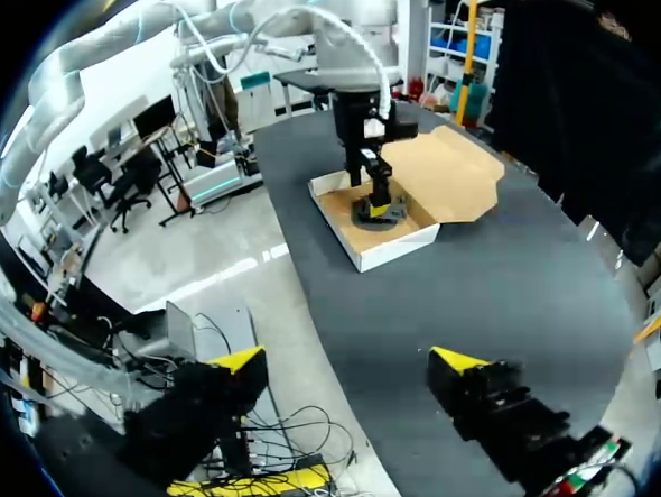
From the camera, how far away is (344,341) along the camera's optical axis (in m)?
0.282

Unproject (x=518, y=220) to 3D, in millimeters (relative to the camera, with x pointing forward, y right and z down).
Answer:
(389, 406, -68)

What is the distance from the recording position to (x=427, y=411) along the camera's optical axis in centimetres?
21.2

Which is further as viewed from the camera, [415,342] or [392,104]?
[415,342]

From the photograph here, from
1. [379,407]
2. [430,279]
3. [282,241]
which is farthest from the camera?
[282,241]

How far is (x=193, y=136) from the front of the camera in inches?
92.22

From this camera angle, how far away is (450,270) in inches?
12.99

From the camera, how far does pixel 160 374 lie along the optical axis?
28.97 inches

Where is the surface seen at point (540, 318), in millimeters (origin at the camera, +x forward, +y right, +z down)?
(254, 340, 109)

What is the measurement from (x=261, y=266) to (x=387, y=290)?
1.104m

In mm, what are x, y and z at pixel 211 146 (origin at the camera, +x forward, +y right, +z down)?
(1449, -882, -754)

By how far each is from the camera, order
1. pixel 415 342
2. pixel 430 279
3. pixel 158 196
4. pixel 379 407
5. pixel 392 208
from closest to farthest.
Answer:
1. pixel 379 407
2. pixel 415 342
3. pixel 430 279
4. pixel 392 208
5. pixel 158 196

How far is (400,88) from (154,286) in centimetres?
401.4

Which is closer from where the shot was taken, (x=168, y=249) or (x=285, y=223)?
(x=285, y=223)

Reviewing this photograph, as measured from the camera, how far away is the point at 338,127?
11.15 inches

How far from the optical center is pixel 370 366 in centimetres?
25.8

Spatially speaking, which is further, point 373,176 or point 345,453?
point 345,453

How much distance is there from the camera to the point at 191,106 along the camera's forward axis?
4.274ft

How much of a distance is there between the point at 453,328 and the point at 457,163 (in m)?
0.292

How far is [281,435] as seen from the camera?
0.687 m

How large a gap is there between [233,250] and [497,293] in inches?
56.24

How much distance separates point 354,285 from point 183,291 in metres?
1.353

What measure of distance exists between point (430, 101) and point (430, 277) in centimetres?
332.3
